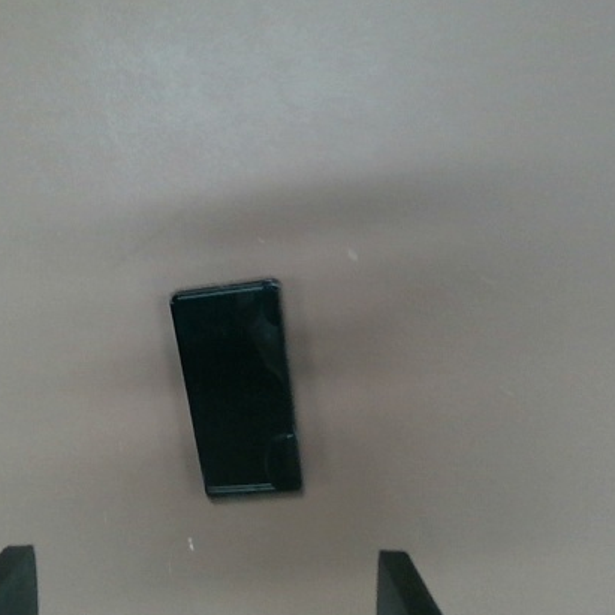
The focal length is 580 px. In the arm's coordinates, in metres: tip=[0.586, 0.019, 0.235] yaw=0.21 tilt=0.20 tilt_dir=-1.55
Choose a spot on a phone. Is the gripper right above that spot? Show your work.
Phone: at (228, 326)
Where the gripper would land: (243, 334)
Error right in the picture ≈ -0.010 m
Error up in the picture ≈ 0.005 m
Picture right, in the arm's axes = (cos(yaw), sin(yaw)) = (cos(0.21), sin(0.21)) = (0.978, 0.208)
Picture up, in the arm's axes = (-sin(yaw), cos(yaw)) = (-0.208, 0.978)
Move = error right * picture right + error up * picture up = -0.010 * (0.978, 0.208) + 0.005 * (-0.208, 0.978) = (-0.011, 0.003) m
Goal = tip + move = (0.586, 0.019) + (-0.011, 0.003) = (0.575, 0.022) m
Distance to move = sqrt((-0.011)^2 + 0.003^2) = 0.011 m
Lined up (within 0.02 m)? 0.011 < 0.02, so yes
